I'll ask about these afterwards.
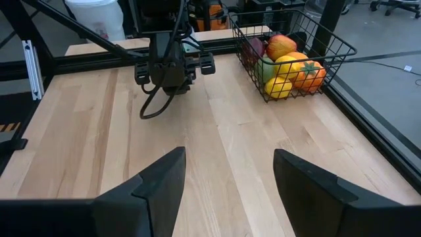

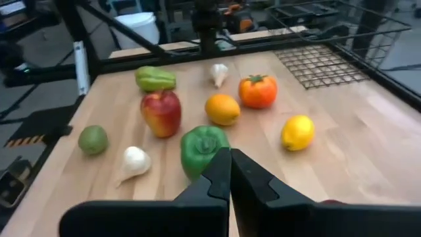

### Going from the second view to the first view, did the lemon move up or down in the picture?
up

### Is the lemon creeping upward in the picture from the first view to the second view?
no

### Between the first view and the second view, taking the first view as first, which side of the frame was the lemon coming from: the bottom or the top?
the top

